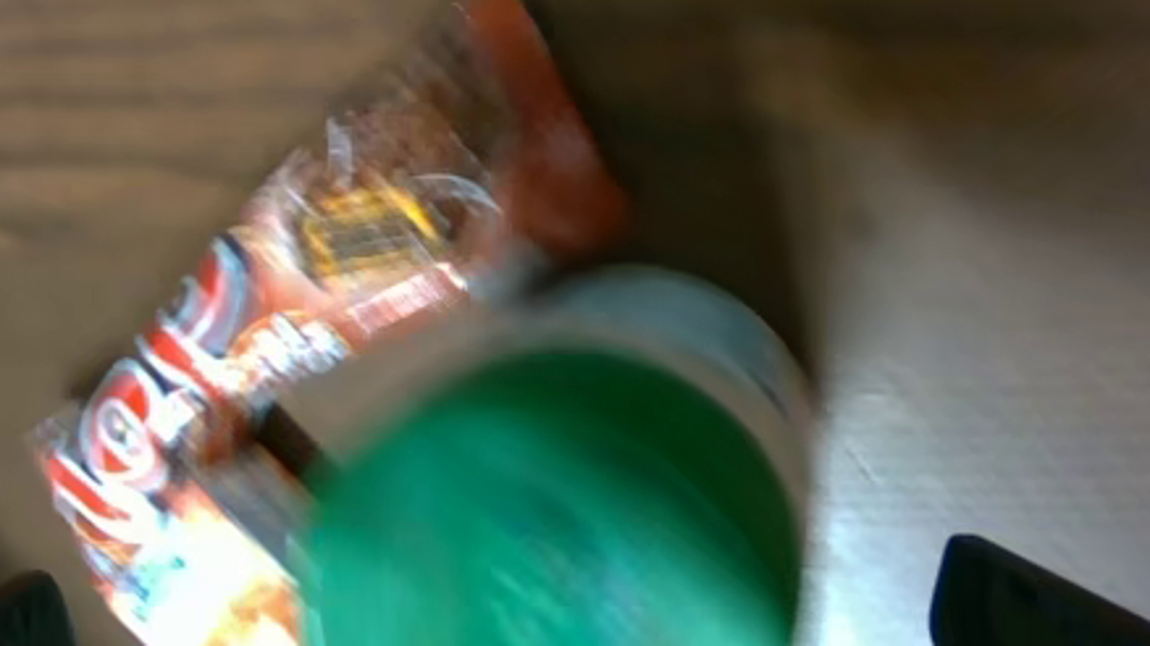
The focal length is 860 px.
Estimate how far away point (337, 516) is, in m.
0.111
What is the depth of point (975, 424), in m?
0.155
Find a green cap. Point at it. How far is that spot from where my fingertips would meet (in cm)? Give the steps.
Where the fingertips would meet: at (481, 632), depth: about 9.5 cm
Green cap: at (552, 571), depth: about 9.8 cm
Ahead = object depth - fingertip depth = 9.8 - 9.5 = 0.3 cm
Right of the fingertips: about 0.8 cm
Down from the fingertips: about -0.6 cm
Straight-line distance = sqrt(ahead^2 + right^2 + down^2) = sqrt(0.3^2 + 0.8^2 + (-0.6)^2) = 1.0 cm
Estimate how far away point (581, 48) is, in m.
0.168
